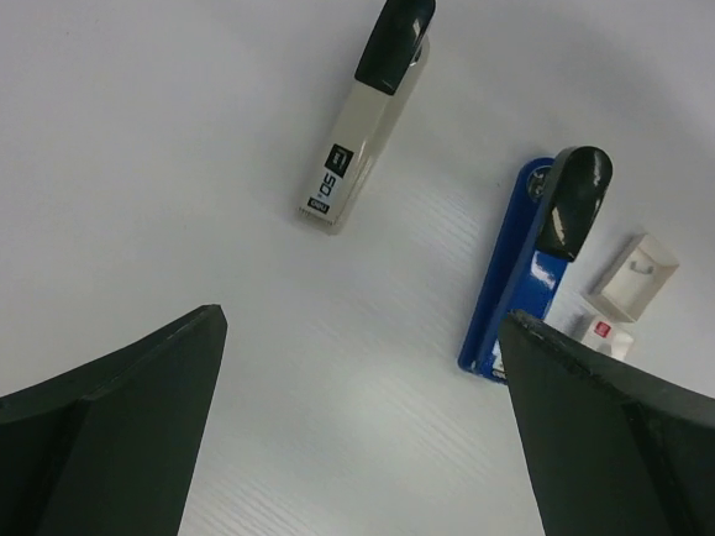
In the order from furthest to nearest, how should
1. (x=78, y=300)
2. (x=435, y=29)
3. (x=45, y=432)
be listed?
1. (x=435, y=29)
2. (x=78, y=300)
3. (x=45, y=432)

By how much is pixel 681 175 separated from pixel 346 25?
0.254 meters

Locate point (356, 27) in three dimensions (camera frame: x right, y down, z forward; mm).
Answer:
(-1, -164, 325)

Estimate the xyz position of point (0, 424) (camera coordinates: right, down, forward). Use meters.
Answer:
(-0.046, 0.020, 0.061)

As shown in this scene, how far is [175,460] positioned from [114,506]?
0.089ft

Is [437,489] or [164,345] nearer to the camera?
[164,345]

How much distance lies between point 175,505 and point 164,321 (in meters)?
0.211

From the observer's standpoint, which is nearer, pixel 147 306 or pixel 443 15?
pixel 147 306

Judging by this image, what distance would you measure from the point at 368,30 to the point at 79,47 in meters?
0.193

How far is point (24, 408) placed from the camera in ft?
0.239

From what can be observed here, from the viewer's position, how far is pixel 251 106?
1.044 feet

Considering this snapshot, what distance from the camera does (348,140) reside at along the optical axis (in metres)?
0.277

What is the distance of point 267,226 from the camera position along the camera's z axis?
31.5cm

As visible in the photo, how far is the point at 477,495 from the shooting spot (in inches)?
12.36

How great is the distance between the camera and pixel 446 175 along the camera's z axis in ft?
1.061

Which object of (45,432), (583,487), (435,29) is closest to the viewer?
(45,432)

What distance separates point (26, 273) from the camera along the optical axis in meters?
0.305

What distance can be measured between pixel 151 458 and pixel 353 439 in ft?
0.739

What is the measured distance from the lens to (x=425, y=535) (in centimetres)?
31.1

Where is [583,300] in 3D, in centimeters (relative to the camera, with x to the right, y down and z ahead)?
(15.2, 2.2, 32.4)

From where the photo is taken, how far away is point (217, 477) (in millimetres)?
306

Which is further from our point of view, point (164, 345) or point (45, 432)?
point (164, 345)
